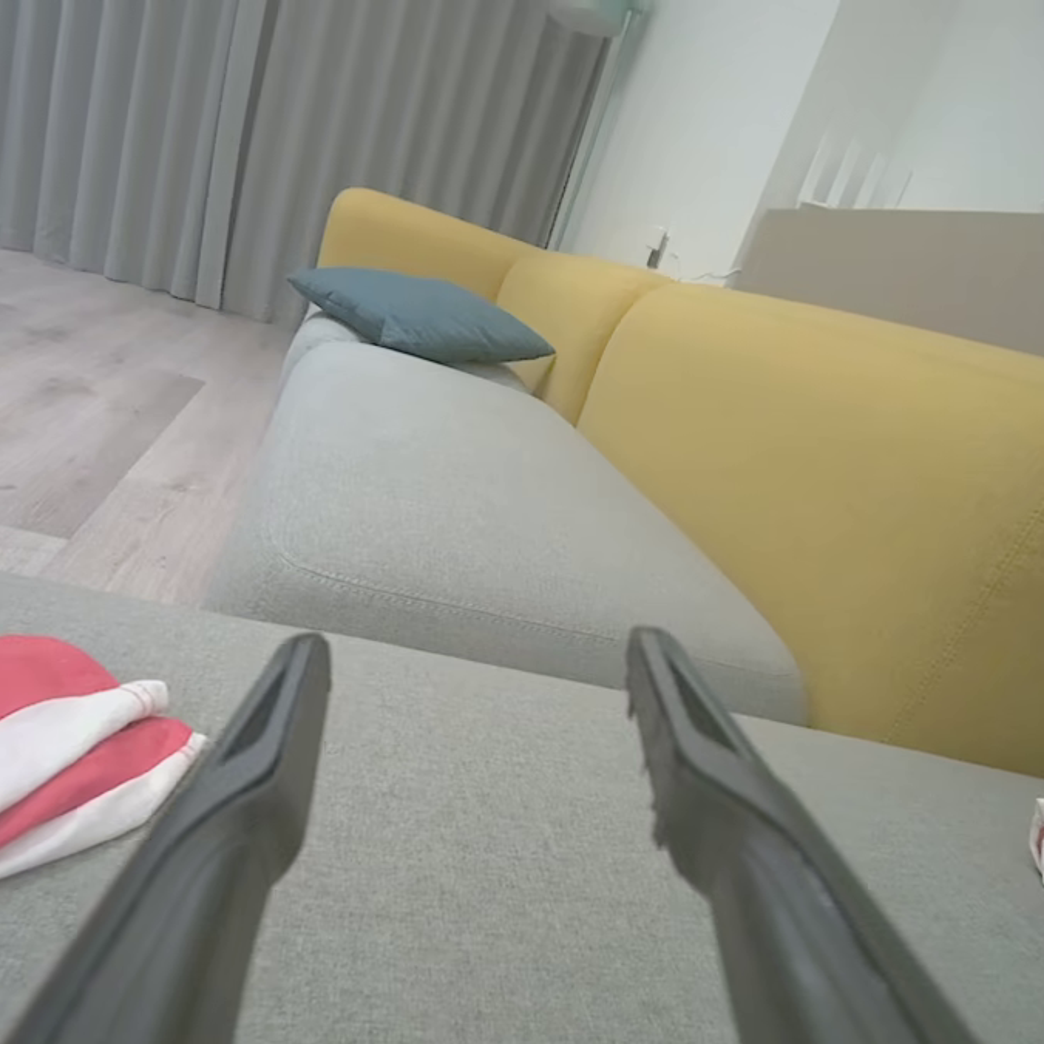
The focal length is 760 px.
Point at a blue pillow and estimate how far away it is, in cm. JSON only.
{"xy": [420, 318], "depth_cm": 161.7}
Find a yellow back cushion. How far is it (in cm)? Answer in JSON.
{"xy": [976, 515], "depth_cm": 65.1}
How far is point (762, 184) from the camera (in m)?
1.73
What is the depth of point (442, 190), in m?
3.38
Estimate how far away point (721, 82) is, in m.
2.07
